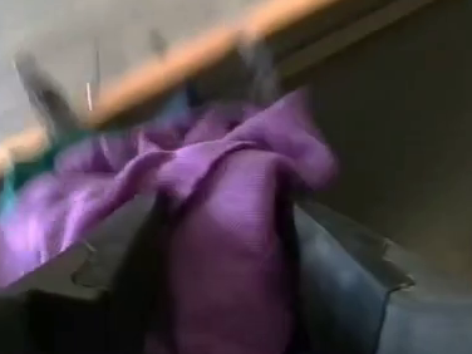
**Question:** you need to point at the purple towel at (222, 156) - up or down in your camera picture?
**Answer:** up

